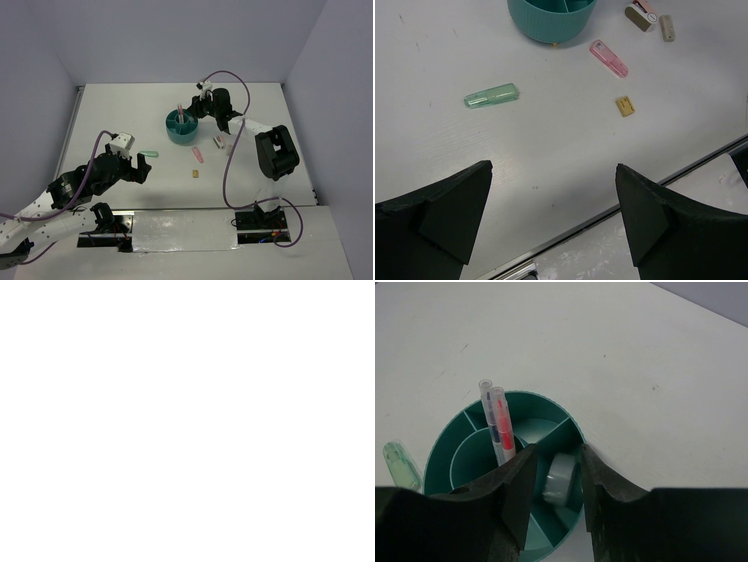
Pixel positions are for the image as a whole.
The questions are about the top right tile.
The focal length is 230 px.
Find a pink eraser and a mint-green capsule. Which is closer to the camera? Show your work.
Pink eraser: at (609, 58), depth ≈ 41.8 cm
Mint-green capsule: at (491, 96), depth ≈ 36.7 cm
Compare the depths: 36.7 < 41.8
Answer: mint-green capsule
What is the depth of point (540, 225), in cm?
35.7
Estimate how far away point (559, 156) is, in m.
0.38
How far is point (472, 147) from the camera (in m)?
0.36
